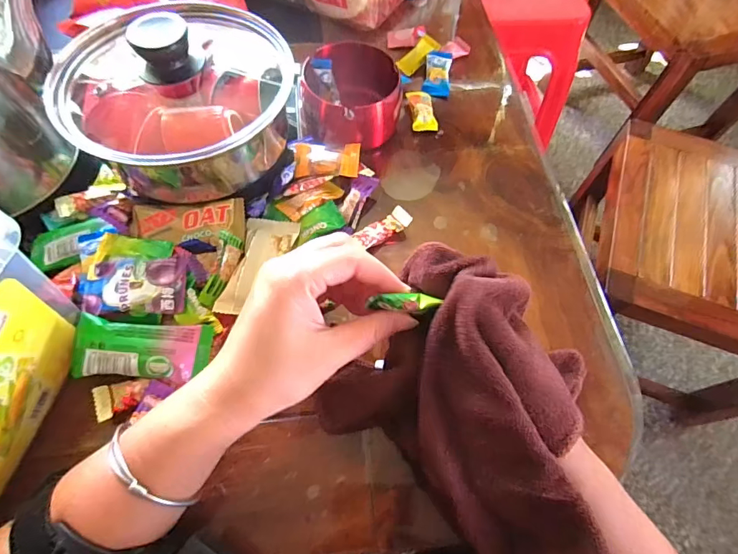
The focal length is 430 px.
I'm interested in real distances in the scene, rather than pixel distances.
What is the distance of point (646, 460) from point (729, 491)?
8.23 inches

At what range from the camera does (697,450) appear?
3.352ft

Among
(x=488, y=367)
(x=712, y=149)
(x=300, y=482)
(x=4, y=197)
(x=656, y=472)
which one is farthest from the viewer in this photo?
(x=656, y=472)

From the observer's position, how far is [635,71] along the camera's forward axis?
1.740 m

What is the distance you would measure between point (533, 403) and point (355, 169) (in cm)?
23.1

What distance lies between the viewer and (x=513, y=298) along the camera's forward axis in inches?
9.59

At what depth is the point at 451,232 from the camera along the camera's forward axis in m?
0.358

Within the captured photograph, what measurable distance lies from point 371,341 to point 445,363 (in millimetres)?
42

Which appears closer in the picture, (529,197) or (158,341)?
(158,341)

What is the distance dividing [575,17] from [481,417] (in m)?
1.058

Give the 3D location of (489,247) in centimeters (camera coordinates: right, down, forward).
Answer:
(9.9, -2.5, 35.2)

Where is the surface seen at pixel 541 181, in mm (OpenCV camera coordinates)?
(157, -87, 388)

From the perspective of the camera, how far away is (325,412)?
25.9 cm

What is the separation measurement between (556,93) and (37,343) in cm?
118.6

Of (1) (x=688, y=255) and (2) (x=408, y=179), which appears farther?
(1) (x=688, y=255)

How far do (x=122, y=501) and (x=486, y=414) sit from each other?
0.182 meters

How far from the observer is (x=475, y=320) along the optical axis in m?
0.220

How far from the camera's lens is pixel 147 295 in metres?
0.289

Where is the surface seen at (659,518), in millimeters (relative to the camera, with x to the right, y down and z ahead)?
(639, 531, 923)

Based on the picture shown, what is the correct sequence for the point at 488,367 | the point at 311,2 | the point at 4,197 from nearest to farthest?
the point at 488,367 < the point at 4,197 < the point at 311,2

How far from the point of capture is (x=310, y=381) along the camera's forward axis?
0.226 metres

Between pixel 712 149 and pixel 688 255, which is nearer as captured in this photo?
pixel 688 255

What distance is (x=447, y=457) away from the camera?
22.9cm
